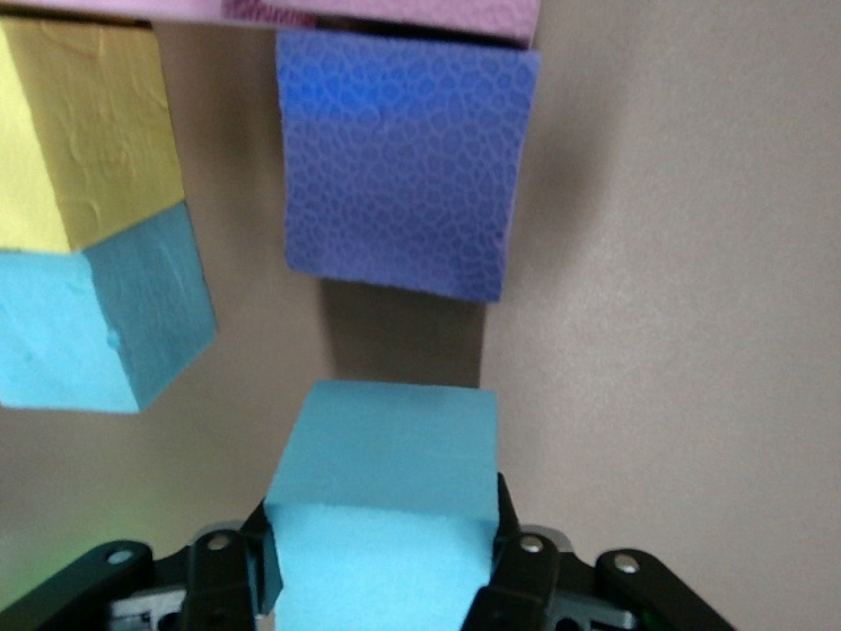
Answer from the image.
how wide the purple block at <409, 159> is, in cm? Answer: 5.6 centimetres
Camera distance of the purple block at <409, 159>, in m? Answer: 0.119 metres
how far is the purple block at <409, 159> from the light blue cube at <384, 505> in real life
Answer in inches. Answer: 3.3 inches
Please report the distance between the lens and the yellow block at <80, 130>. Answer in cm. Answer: 14.6 centimetres
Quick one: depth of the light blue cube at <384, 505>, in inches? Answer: 5.0 inches
